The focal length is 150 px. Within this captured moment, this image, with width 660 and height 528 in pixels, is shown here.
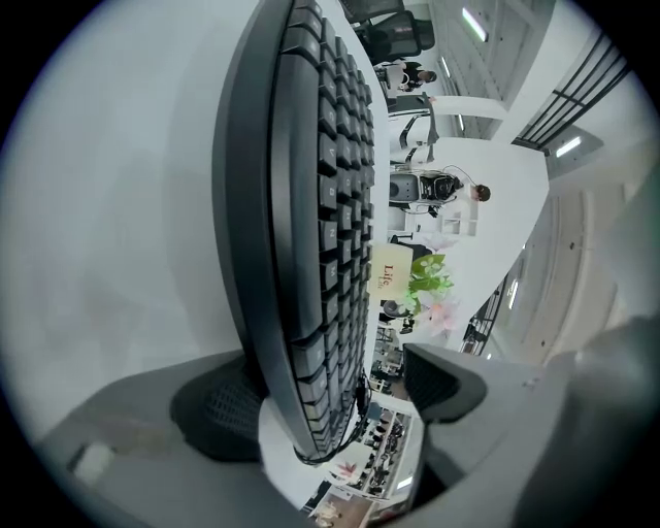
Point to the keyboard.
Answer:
[310,206]

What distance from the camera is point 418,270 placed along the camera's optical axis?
279 millimetres

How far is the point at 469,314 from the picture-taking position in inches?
97.73

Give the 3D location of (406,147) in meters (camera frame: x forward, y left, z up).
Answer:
(1.846, -1.069, 1.794)

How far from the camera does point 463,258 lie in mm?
2366

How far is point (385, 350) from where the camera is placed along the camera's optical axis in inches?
196.41

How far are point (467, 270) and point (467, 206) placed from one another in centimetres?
115.9

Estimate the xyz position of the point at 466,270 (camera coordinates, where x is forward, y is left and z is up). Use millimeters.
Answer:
(2381, -2448, -44)

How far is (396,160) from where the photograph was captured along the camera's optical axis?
2230mm

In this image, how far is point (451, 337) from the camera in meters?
3.557

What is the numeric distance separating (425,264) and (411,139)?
2.280m

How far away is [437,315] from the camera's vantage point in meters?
0.226

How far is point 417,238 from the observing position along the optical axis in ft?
8.856

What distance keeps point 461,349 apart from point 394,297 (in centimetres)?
555.6
